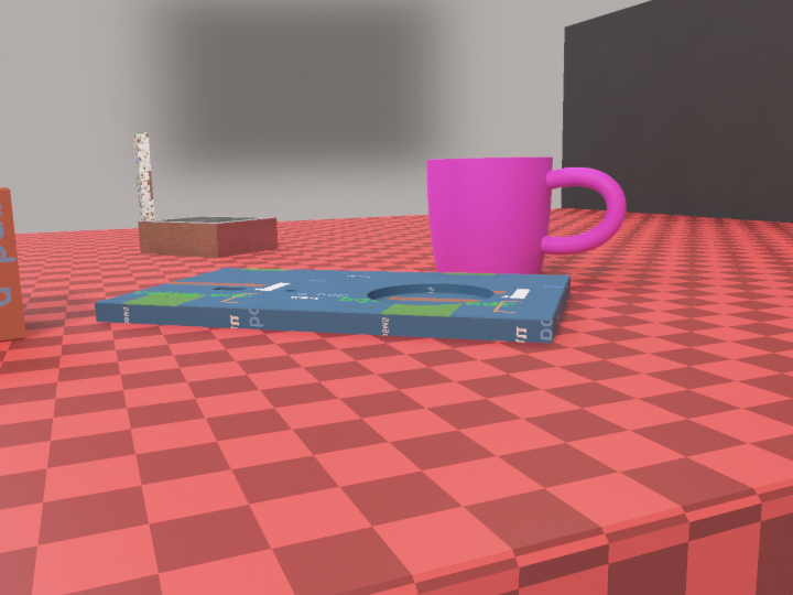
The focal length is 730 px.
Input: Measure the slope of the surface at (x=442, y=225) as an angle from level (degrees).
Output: Around 85 degrees.
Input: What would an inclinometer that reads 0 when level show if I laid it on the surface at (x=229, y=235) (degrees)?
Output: Around 90 degrees.
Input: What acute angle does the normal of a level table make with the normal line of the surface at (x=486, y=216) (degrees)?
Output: Around 86 degrees.
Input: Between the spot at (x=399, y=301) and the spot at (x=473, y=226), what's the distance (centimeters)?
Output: Around 9.9 centimeters.
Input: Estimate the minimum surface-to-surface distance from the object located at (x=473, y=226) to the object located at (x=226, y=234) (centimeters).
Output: Around 16.4 centimeters.
